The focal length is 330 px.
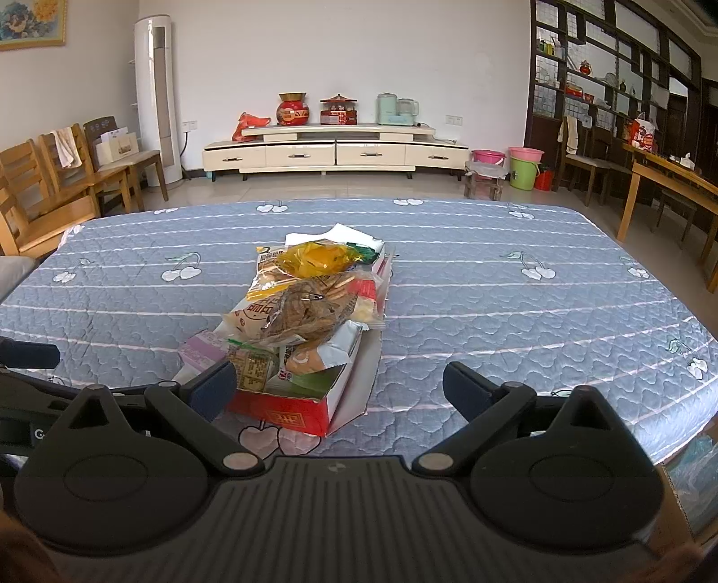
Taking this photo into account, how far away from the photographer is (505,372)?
0.923ft

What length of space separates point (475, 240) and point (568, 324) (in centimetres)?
22.4

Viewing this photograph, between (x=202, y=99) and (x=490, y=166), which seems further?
(x=202, y=99)

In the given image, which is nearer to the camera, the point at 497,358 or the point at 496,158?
the point at 497,358

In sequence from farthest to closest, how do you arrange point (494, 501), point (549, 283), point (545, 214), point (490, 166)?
point (490, 166) > point (545, 214) > point (549, 283) > point (494, 501)

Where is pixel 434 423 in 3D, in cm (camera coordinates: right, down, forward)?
(7.3, 10.2, 24.5)

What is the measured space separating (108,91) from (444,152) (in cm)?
294.8

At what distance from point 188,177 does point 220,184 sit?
55.7 centimetres

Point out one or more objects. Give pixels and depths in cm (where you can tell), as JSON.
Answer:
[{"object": "wooden table", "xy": [669, 180]}, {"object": "box", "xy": [287, 415]}, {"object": "cream TV cabinet", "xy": [337, 153], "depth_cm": 245.2}]

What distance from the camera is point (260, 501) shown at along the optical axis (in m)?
0.05

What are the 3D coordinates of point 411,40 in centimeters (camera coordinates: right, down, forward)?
(56.4, -200.4, 211.2)

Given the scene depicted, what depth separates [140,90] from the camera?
2.33 meters

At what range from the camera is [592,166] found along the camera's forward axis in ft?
6.77

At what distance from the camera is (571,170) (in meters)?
2.43

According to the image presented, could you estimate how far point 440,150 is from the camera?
7.829 feet

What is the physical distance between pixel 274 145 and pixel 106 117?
149.2cm

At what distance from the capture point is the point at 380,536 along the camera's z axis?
41 mm

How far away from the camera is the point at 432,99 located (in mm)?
2369
